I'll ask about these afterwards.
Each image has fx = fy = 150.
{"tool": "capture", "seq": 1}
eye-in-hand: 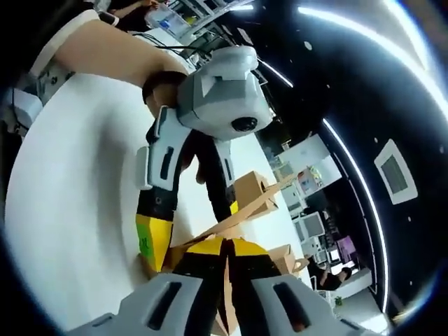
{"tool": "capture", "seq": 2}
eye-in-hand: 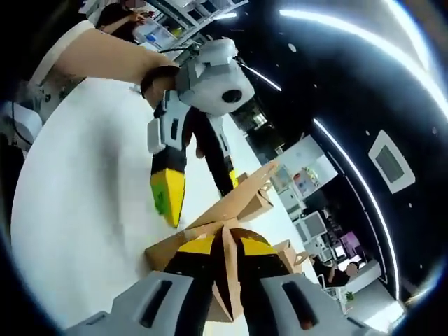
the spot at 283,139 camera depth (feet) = 16
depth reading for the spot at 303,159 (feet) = 16
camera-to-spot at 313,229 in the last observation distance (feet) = 7
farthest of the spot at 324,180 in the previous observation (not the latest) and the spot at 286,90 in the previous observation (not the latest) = spot at 286,90 in the previous observation (not the latest)
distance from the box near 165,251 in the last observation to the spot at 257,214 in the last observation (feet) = 1
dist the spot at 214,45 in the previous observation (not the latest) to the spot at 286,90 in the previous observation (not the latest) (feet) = 11
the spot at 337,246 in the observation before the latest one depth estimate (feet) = 7
